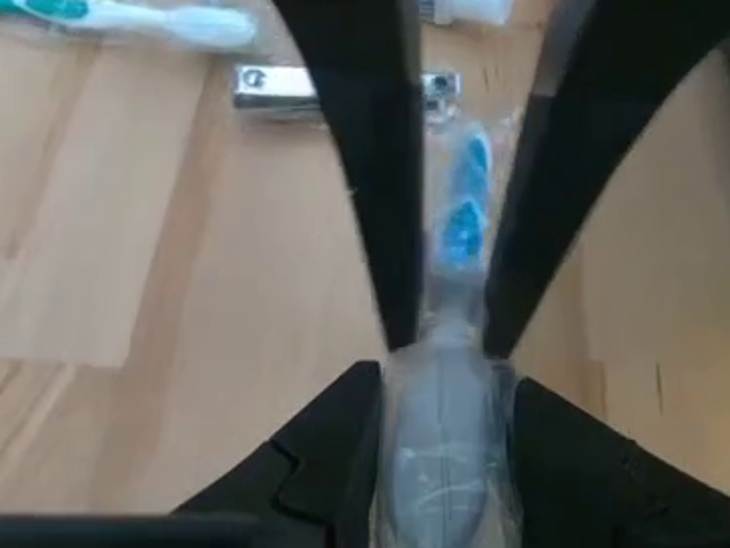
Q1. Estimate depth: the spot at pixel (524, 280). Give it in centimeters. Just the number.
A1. 10.7

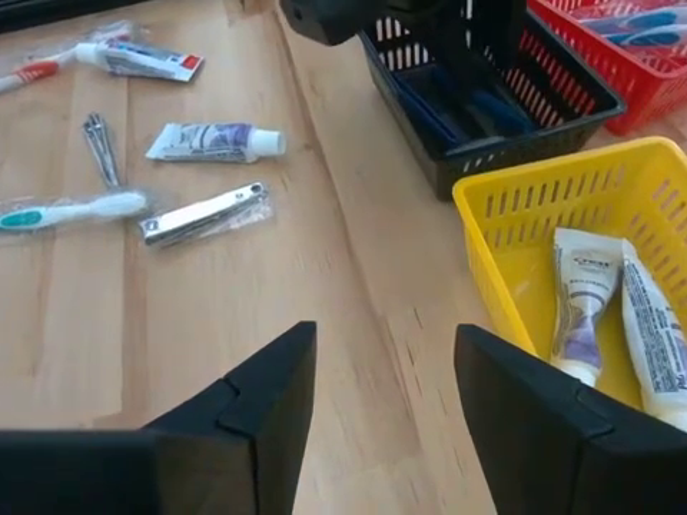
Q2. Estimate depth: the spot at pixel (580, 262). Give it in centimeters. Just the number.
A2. 23.3

